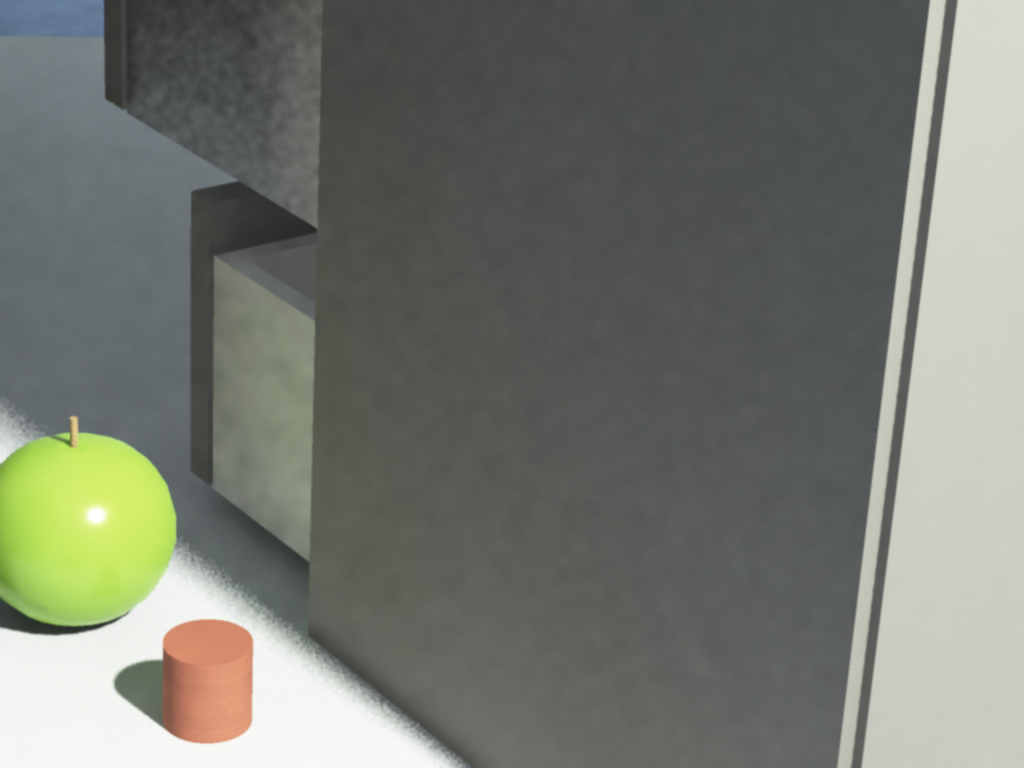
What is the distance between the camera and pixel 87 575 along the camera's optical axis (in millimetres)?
868

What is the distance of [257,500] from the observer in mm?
945

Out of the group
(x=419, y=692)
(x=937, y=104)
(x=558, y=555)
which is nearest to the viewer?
(x=937, y=104)

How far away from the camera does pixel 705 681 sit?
730 mm

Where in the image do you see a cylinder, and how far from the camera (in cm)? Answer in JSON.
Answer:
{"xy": [207, 681], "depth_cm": 83.0}

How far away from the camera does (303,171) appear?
872 mm

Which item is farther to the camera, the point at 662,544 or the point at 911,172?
the point at 662,544

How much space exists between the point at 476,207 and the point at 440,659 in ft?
0.492

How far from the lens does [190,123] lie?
925 mm

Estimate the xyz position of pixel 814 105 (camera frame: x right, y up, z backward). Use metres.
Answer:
(0.071, 0.065, -0.646)

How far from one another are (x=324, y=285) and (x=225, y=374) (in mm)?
111

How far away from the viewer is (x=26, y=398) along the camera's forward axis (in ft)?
3.441

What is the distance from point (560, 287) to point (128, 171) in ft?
1.843

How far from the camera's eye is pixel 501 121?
74.9 centimetres

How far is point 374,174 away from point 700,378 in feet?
0.488

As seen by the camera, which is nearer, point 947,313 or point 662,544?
point 947,313

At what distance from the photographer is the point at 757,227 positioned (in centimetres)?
67.2

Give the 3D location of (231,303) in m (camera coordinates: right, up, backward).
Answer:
(-0.094, 0.027, -0.929)
